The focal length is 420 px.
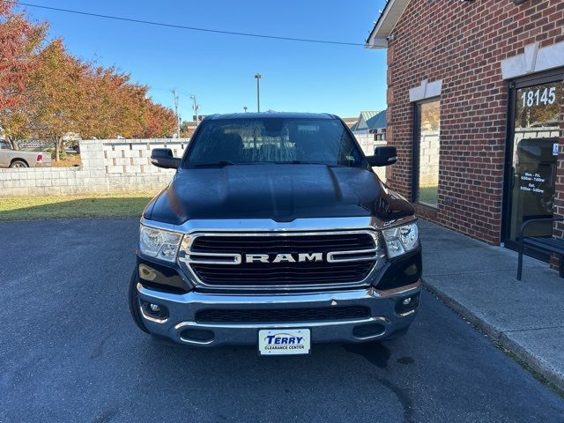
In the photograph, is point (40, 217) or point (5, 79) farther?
point (5, 79)

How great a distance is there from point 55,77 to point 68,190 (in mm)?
4405

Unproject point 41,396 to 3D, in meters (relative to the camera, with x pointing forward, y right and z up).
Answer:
(2.77, -1.58, -1.21)

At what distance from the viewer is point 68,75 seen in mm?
16000

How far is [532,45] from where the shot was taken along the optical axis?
514 cm

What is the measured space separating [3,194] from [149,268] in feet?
41.0

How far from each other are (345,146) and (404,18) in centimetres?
621

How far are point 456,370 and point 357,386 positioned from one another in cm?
78

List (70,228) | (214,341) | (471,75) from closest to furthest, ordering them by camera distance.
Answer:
(214,341)
(471,75)
(70,228)

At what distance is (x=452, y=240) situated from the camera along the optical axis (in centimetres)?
648

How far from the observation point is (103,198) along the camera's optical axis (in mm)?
12156

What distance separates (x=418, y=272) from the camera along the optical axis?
2.80 meters

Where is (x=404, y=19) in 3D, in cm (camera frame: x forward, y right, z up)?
(886, 256, 402)

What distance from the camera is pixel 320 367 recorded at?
3090 millimetres

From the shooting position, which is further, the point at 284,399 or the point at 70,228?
the point at 70,228

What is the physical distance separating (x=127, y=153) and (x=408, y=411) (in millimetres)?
11967

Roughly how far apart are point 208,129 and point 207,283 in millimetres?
2110

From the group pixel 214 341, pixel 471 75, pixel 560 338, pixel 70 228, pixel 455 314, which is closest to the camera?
pixel 214 341

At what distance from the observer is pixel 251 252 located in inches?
99.7

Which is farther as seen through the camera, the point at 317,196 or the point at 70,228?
the point at 70,228

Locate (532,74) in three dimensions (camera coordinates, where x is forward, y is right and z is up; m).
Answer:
(5.29, 3.15, 1.72)

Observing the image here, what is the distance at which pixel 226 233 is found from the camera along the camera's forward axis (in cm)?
250

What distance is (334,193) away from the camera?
284 centimetres
